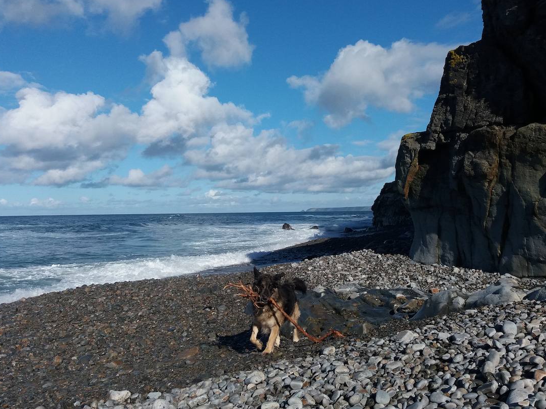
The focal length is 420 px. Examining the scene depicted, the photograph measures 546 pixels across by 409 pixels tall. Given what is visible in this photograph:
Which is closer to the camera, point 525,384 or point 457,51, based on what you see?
point 525,384

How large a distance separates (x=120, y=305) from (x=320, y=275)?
842 centimetres

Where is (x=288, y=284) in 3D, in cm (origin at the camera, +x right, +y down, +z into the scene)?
(37, 184, 959)

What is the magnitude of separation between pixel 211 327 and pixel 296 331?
10.6ft

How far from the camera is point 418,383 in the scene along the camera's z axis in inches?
223

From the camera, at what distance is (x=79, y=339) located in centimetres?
1129

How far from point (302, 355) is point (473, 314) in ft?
11.9

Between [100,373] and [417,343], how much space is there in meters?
6.57

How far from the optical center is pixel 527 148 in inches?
602

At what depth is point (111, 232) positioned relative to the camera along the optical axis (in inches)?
2308

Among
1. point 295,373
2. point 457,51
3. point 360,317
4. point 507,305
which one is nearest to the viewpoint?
point 295,373

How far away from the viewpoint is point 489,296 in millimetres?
9549

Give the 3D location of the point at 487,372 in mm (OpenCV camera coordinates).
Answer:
(2830, 2226, 5465)

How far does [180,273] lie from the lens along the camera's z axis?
2400cm

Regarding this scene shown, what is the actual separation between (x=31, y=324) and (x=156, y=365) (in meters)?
6.07

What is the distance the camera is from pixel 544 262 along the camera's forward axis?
48.8 ft

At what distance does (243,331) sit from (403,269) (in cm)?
931

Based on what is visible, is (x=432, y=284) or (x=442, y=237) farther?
(x=442, y=237)

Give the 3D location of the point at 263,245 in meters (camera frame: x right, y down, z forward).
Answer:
(-0.87, 3.91, 39.69)

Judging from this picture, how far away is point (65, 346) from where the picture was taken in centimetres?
1087

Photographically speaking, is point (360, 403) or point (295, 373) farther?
point (295, 373)

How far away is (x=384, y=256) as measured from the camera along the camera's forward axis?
21.0 metres

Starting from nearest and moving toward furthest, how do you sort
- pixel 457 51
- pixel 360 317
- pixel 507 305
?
pixel 507 305, pixel 360 317, pixel 457 51
